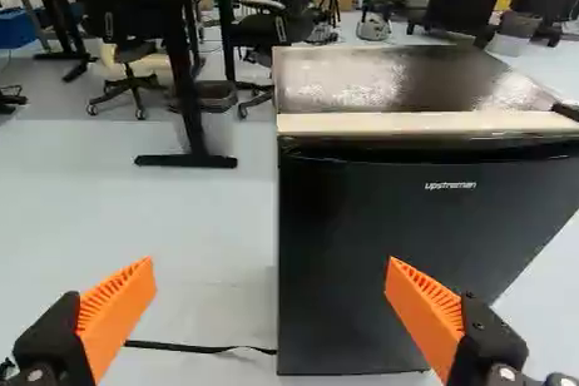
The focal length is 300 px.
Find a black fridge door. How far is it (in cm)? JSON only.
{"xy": [374, 273], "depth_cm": 53.5}
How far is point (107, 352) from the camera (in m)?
0.130
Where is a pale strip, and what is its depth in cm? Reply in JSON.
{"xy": [431, 122], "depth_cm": 40.3}
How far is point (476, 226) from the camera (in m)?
0.460
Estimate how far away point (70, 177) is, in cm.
158.3
